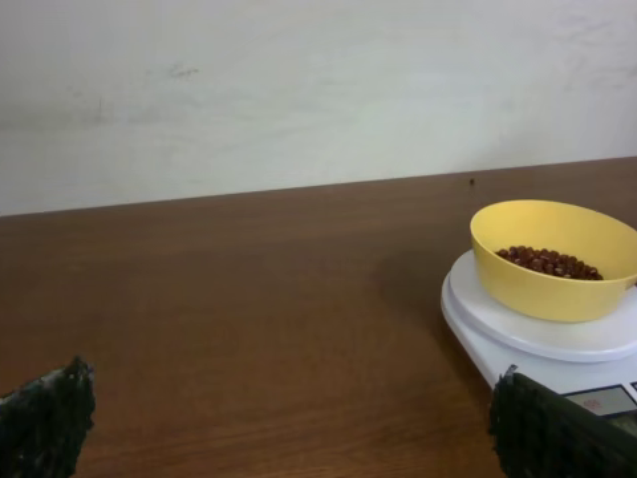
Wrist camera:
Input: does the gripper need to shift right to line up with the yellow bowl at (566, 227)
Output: Yes.
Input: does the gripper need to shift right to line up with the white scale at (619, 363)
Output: Yes.
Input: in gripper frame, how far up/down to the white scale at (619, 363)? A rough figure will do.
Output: The up/down offset of the white scale at (619, 363) from the tool axis, in the gripper's frame, is 13 cm down.
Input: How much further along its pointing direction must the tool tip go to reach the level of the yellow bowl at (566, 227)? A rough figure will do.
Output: 26 cm in the pointing direction.
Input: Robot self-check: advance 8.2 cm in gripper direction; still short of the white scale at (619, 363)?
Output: Yes.
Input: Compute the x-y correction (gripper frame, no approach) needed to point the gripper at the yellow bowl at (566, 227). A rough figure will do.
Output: Move the gripper 23 cm to the right and 8 cm down.
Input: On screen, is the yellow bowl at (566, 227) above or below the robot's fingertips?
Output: In the photo, the yellow bowl at (566, 227) is above the robot's fingertips.
